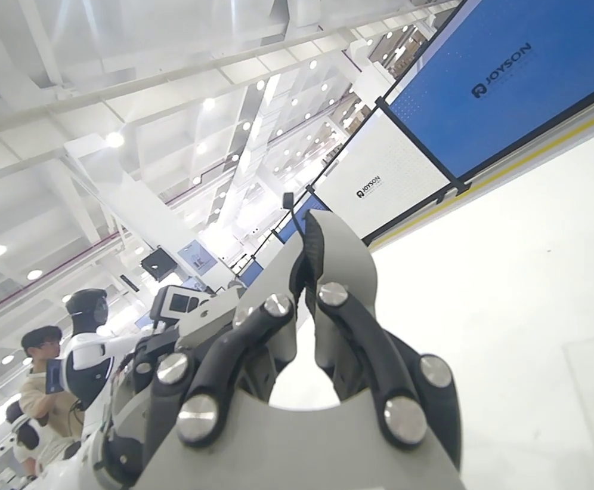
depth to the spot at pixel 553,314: 0.2 metres
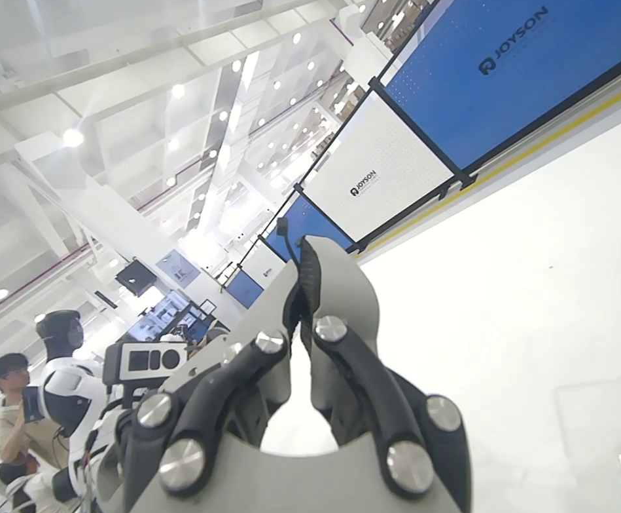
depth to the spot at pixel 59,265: 7.0 metres
